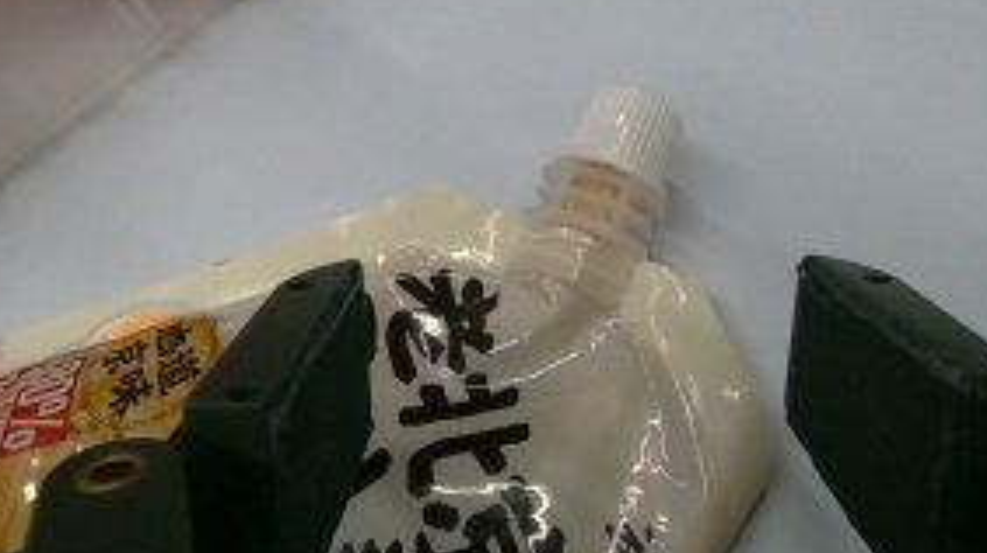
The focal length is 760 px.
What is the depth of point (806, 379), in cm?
9.7
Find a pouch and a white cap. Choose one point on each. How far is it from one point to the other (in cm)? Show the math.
Pouch: pixel (474, 505), depth ≈ 10.3 cm
White cap: pixel (631, 131), depth ≈ 12.6 cm
Difference across the image ≈ 6.0 cm
Depth difference = 12.6 − 10.3 = 2.3 cm
Straight-line distance = √(difference across the image² + depth difference²) = √(6.0² + 2.3²) = 6.4 cm
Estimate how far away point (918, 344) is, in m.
0.071
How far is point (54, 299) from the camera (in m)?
0.158
